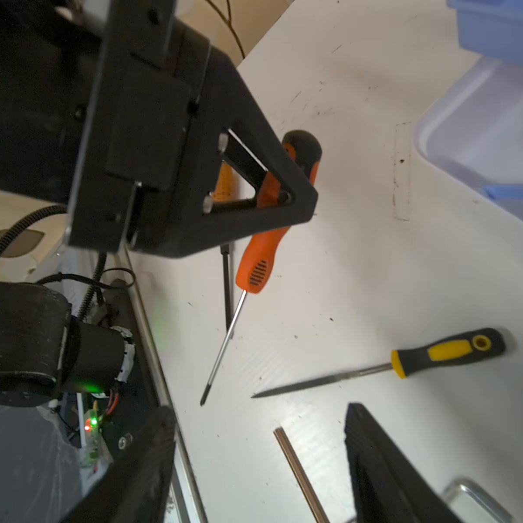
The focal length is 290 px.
Query: Which of the thin brass-coloured rod @ (298, 471) or the yellow-black screwdriver @ (446, 351) could be slid left, as the camera sees it, without getting any closer to the other?
Result: The thin brass-coloured rod.
Query: If the gripper was sweeping rightward in the camera view to line up with the yellow-black screwdriver @ (446, 351) and stopped now, which describes its error, stopped short or overshot?
Result: Stopped short.
Query: If you slide a sheet of paper down over the printed photo from its top edge, which of the orange-black screwdriver @ (261, 253) or the thin brass-coloured rod @ (298, 471) gets hidden first?
Result: The orange-black screwdriver.
Query: In a top-to-bottom list of what's in the photo, would the thin brass-coloured rod @ (298, 471) be placed ahead of the orange-black screwdriver @ (261, 253)?
Result: No.
